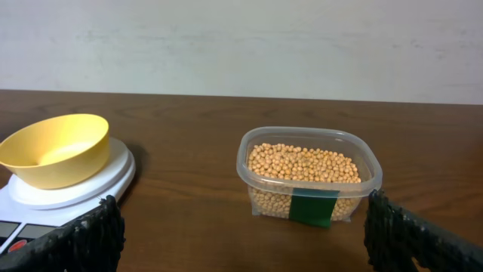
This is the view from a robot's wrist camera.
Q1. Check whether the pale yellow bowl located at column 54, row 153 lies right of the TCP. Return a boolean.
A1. false

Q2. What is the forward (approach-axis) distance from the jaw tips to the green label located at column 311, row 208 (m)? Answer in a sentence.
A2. The axial distance from the jaws to the green label located at column 311, row 208 is 0.141 m.

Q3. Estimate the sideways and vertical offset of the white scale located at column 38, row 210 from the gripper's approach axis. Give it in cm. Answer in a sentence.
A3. To line the gripper up with the white scale located at column 38, row 210 in its own frame, it should move 23.7 cm to the left and 12.8 cm down.

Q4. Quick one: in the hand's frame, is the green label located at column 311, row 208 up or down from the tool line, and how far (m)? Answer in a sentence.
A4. For the arm to point straight at the green label located at column 311, row 208, its up/down shift in the gripper's frame is 0.115 m down.

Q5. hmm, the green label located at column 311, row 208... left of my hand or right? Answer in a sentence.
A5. Compared with the jaws, the green label located at column 311, row 208 is off to the right.

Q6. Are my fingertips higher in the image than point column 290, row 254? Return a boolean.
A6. True.

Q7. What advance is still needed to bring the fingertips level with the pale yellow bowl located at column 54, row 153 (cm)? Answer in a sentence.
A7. The gripper's remaining advance to be level with the pale yellow bowl located at column 54, row 153 is 22.0 cm.

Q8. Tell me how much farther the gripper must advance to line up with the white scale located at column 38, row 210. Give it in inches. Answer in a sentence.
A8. The gripper's remaining advance to be level with the white scale located at column 38, row 210 is 5.8 in.

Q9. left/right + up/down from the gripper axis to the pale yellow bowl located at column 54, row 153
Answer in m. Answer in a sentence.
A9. The sideways and vertical offset from the gripper's axis to the pale yellow bowl located at column 54, row 153 is 0.257 m to the left and 0.092 m down.

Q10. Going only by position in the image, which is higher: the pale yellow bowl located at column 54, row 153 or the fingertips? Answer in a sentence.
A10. In the image, the pale yellow bowl located at column 54, row 153 appears higher than the fingertips.

